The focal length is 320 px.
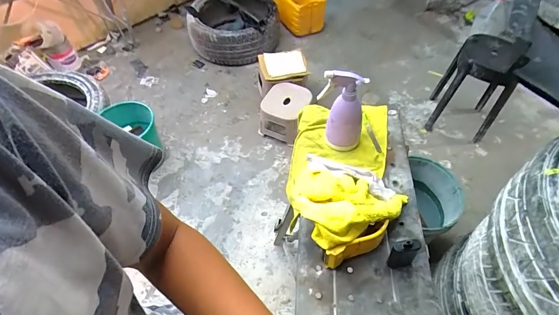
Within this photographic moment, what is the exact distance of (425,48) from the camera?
7.272ft

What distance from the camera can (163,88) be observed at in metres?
1.79

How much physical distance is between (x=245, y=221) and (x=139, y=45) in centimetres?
139.8

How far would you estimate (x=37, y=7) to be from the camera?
1.65 metres

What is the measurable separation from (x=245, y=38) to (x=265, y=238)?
109.8 cm

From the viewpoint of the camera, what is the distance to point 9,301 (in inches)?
5.70

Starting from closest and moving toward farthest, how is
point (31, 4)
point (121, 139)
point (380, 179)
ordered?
point (121, 139) < point (380, 179) < point (31, 4)

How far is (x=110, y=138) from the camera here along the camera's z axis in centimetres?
26.6

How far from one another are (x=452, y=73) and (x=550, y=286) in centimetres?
125.9

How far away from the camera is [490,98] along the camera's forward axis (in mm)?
1659

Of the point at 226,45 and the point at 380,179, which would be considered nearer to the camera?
the point at 380,179

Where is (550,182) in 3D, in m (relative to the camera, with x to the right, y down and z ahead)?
(0.571, 0.052, 0.676)

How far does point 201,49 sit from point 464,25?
6.085ft

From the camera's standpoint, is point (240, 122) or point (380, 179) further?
point (240, 122)

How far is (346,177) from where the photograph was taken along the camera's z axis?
0.70 meters

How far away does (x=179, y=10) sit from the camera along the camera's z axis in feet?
6.07

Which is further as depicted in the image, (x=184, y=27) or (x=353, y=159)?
(x=184, y=27)

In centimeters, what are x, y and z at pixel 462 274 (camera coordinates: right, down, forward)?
(55.8, 35.8, 97.7)

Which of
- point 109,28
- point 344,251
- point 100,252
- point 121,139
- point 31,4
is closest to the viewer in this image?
point 100,252

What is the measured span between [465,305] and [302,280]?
0.65m

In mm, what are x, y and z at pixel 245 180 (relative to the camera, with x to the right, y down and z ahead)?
(-164, 112, 1537)

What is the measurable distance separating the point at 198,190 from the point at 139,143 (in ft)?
4.05

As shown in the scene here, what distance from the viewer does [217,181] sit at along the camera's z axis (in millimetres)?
1503
